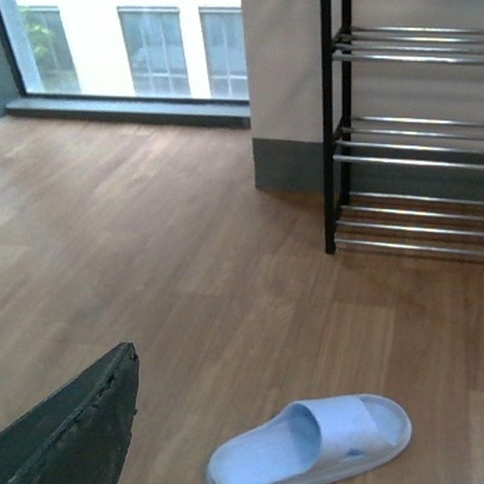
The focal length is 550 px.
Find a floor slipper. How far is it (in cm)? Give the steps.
Location: (326, 440)
Endpoints: (206, 473), (406, 415)
Size in pixels = sqrt((406 - 206)^2 + (473 - 415)^2) = 208 px
Real size: about 25.0 cm
Depth = focal length * real size / size in pixels = 550 * 25.0 / 208 = 66.1 cm
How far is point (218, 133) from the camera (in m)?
1.54
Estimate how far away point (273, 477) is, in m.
0.62
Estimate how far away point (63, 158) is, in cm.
140.6
